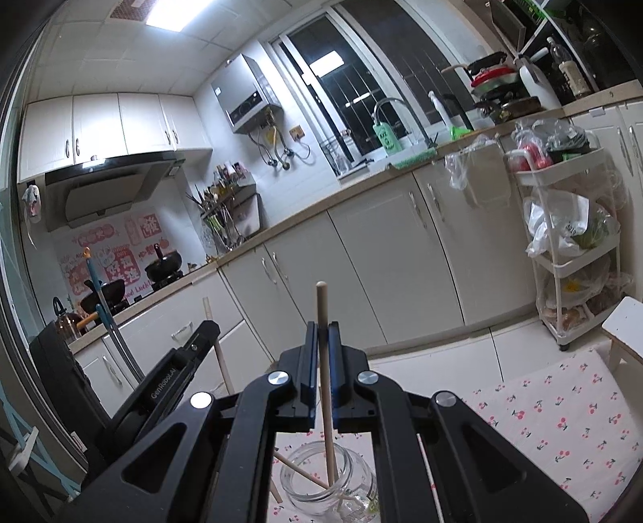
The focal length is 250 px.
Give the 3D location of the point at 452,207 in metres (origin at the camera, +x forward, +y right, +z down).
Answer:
(0.754, 0.444, -0.217)

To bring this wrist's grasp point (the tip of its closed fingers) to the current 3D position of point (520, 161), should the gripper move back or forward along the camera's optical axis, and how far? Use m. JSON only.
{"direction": "forward", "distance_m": 0.368}

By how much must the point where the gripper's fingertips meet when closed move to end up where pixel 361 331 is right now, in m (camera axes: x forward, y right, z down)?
(0.994, 0.176, 0.246)

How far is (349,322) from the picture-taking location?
1.132 m

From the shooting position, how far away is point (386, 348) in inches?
43.55

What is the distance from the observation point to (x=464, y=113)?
92.5 centimetres

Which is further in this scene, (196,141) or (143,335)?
(196,141)

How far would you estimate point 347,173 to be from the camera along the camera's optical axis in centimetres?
138.4

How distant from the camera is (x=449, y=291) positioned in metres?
0.881

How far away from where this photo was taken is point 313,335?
11.1 cm

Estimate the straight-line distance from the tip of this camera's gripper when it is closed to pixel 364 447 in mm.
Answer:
254

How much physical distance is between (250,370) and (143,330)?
64.9cm

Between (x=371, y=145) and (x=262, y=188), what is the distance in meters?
0.798

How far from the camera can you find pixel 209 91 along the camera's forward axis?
4.860 feet

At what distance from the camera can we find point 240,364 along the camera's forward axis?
1.244 meters

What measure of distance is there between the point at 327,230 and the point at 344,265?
0.160 m

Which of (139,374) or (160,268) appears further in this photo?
(160,268)

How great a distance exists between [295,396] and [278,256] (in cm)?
109.4

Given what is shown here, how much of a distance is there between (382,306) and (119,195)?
171.9 cm

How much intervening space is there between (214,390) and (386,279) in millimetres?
972

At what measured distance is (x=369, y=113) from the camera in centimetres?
131.1

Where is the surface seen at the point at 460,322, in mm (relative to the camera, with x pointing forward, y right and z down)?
(908, 572, 219)

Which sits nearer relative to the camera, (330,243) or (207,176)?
(330,243)

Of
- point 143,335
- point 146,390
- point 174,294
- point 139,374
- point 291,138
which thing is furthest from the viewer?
point 291,138

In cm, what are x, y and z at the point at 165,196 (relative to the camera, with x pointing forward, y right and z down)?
(164.6, -127.4, -60.0)

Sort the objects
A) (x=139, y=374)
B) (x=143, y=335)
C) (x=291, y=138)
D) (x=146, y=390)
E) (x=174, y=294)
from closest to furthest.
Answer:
(x=146, y=390) < (x=139, y=374) < (x=143, y=335) < (x=174, y=294) < (x=291, y=138)

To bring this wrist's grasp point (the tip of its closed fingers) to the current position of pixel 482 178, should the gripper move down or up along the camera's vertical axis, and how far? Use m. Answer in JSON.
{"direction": "up", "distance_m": 0.313}
